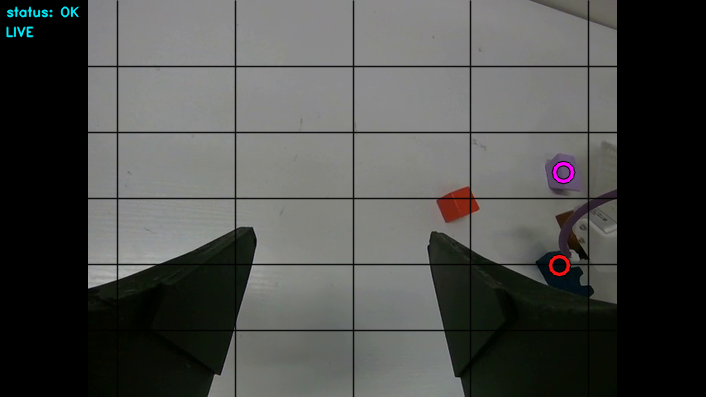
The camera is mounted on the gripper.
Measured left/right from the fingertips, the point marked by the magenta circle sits 29.1cm to the right.
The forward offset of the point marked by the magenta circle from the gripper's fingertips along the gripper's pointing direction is 22.8cm.
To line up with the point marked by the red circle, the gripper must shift right.
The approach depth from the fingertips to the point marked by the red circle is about 10.5cm.
